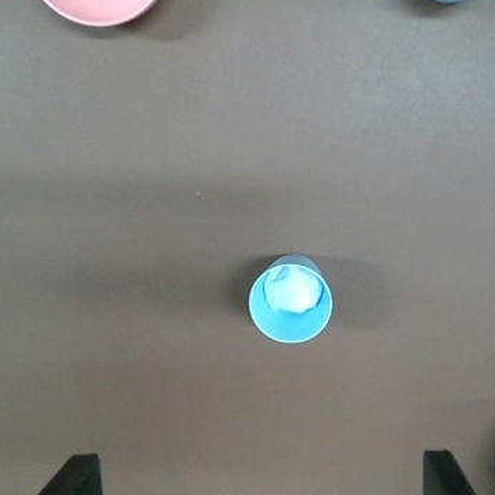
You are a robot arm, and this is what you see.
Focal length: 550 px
the blue cup located at x=292, y=293 width across: 8.5 centimetres
the blue cup located at x=292, y=293 range from camera: 56.8 centimetres
